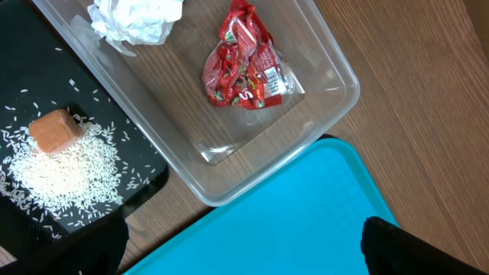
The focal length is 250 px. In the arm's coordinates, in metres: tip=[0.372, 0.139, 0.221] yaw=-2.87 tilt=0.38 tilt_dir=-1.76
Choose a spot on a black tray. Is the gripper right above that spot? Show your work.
Black tray: at (40, 68)
Where the gripper would land: (213, 144)
Gap right in the picture ≈ -0.190 m
Gap up in the picture ≈ 0.089 m
Picture right, in the arm's axes = (cos(yaw), sin(yaw)) = (cos(-2.87), sin(-2.87)) = (-0.963, -0.268)
Picture up, in the arm's axes = (-sin(yaw), cos(yaw)) = (0.268, -0.963)
Move = gap right · picture right + gap up · picture up = -0.190 · (-0.963, -0.268) + 0.089 · (0.268, -0.963) = (0.207, -0.035) m
Target = tip + move = (0.372, 0.139) + (0.207, -0.035) = (0.579, 0.104) m
Distance to move = √(0.207² + (-0.035)²) = 0.210 m
Lined up (within 0.02 m)? 0.210 ≥ 0.02, so no
